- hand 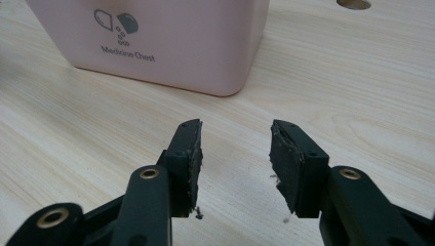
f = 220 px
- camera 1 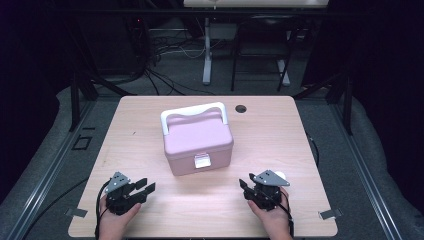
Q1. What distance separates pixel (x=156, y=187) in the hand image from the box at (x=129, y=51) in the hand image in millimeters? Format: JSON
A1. {"estimate_mm": 171}

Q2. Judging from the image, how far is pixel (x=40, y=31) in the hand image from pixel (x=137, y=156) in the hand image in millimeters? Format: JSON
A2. {"estimate_mm": 271}

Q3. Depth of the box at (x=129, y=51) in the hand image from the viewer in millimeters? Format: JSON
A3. {"estimate_mm": 200}

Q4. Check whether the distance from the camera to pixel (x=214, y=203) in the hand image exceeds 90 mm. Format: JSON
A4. {"estimate": true}

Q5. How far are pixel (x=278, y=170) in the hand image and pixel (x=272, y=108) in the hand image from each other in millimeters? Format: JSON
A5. {"estimate_mm": 119}

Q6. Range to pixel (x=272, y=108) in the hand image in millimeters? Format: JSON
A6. {"estimate_mm": 205}

